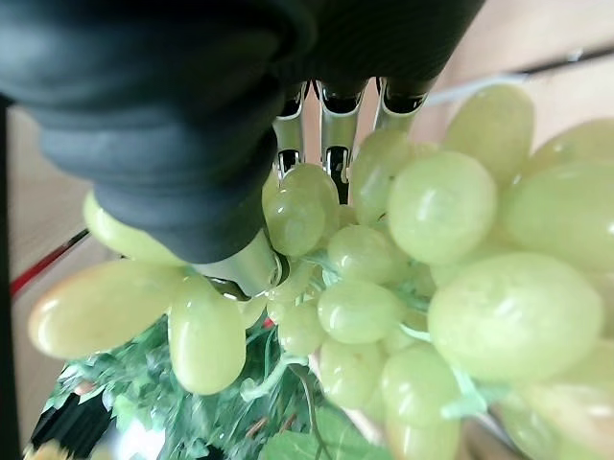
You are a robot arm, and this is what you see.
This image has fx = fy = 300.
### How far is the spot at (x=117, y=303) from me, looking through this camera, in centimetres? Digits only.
9.2

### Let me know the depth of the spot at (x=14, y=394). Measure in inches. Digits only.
4.9

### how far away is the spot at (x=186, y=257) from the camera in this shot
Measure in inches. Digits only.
2.9

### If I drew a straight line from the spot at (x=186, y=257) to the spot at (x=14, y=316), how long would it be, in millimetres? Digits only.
139

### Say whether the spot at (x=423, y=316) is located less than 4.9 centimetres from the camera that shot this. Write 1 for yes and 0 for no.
0

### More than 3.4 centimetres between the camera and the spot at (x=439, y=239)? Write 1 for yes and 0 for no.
1

